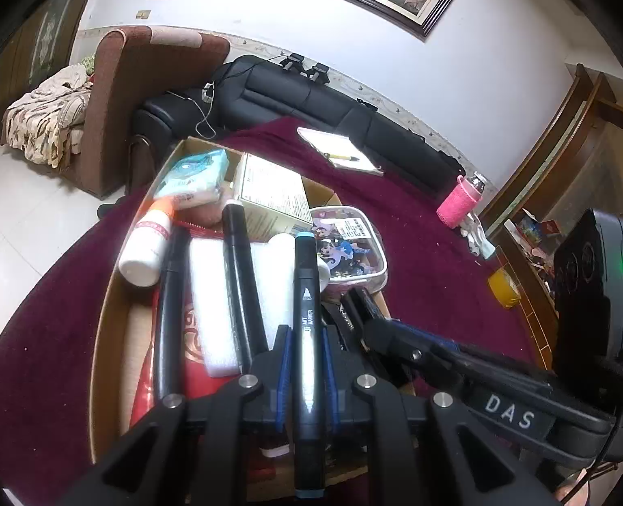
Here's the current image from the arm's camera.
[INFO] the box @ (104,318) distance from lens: 94 millimeters
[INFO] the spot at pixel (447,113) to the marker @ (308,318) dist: 1948 millimeters
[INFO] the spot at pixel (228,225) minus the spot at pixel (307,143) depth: -398 millimeters
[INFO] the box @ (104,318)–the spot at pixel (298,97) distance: 1539 millimeters
